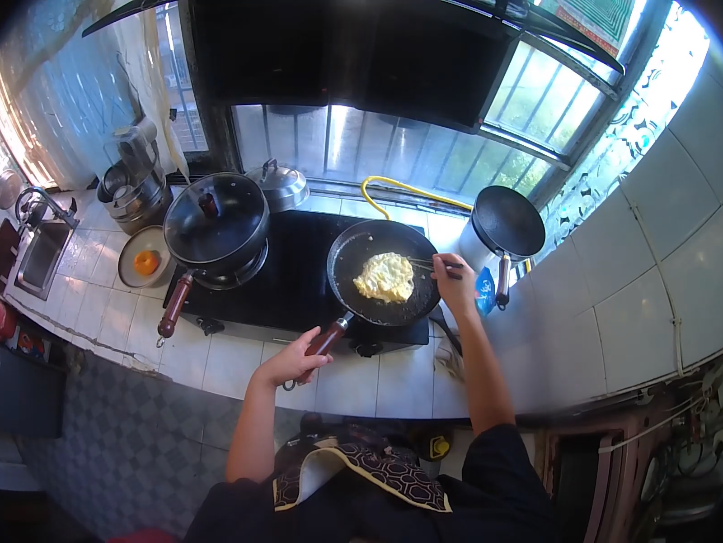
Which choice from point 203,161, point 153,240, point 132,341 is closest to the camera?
point 132,341

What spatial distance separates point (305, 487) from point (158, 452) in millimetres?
1419

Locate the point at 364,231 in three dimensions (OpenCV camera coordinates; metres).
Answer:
(0.008, -0.107, 0.739)

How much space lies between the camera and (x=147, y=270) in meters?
0.655

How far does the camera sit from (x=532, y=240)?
0.734 meters

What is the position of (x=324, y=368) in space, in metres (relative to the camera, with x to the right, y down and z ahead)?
(-0.091, 0.243, 0.666)

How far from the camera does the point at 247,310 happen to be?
27.09 inches

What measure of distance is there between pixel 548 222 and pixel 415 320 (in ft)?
2.113

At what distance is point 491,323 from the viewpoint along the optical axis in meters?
0.679

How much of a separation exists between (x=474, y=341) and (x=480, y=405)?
10.7 cm

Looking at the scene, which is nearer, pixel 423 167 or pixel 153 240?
pixel 153 240

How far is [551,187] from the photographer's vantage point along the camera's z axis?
0.804 metres

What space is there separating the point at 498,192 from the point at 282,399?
0.907 m

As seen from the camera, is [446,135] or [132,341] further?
[446,135]

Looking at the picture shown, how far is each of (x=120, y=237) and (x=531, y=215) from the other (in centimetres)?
146.6

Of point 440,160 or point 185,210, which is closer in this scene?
point 185,210

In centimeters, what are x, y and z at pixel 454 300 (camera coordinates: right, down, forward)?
(15.9, 4.8, 45.6)

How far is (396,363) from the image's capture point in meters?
0.699

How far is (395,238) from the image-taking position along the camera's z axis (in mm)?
742

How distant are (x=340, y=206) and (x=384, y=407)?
2.068 feet

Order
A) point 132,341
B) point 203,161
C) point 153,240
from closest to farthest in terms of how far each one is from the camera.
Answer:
point 132,341
point 153,240
point 203,161

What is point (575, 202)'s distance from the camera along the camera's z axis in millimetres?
689

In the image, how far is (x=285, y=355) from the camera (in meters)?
0.433
